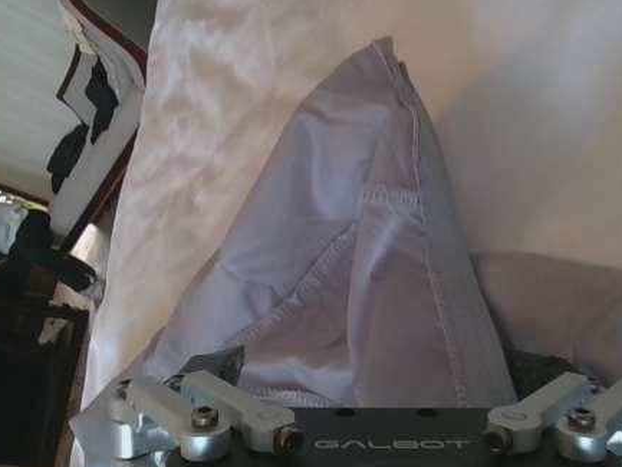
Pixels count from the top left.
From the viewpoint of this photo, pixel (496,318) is 23 cm away.
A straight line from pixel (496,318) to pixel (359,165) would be 9 cm long.
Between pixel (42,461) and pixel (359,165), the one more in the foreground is pixel (359,165).
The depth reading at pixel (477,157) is 27 cm.
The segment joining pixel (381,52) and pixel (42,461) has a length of 340 cm.
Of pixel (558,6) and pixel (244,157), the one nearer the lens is pixel (558,6).
